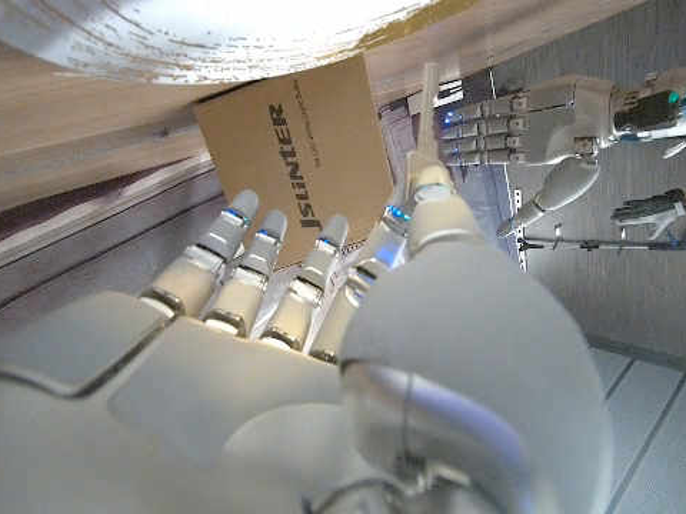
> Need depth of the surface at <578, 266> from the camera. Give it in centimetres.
Approximately 196.9 cm
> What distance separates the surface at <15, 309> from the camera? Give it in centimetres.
Approximately 47.5 cm
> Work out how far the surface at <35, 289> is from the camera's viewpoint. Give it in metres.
Approximately 0.492 m
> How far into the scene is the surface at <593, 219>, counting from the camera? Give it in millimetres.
Approximately 1843 mm
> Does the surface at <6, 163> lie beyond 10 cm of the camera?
Yes
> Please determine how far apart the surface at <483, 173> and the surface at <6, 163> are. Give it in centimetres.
Approximately 114.6 cm
